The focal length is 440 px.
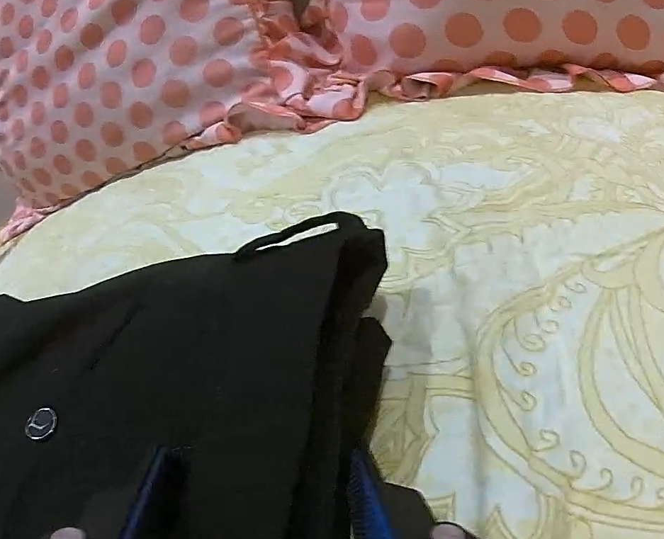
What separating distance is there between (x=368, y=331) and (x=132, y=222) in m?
0.249

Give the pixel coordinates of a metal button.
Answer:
(41, 423)

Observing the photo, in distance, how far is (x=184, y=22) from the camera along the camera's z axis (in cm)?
33.7

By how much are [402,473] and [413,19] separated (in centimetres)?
30.5

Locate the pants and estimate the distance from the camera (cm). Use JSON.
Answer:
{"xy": [146, 365], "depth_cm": 12.8}

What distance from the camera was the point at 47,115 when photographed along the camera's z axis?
0.392m

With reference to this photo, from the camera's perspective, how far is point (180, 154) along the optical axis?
0.397 metres

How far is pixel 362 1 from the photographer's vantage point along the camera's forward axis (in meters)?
0.304

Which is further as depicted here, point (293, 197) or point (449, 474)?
point (293, 197)

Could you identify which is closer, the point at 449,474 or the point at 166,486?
the point at 166,486

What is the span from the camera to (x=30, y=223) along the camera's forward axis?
19.09 inches

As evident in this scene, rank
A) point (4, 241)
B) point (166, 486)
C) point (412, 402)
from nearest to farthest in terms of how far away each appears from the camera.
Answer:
point (166, 486)
point (412, 402)
point (4, 241)

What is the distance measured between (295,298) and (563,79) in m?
0.280

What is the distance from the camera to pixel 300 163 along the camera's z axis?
28.3 centimetres

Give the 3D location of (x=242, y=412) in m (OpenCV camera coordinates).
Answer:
(-0.021, 0.034, 0.098)

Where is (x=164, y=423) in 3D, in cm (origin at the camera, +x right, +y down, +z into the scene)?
(-4.5, 4.1, 10.6)

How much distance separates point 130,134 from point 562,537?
448 mm

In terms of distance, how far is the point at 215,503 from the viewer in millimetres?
82

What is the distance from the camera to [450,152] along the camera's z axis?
0.234 m
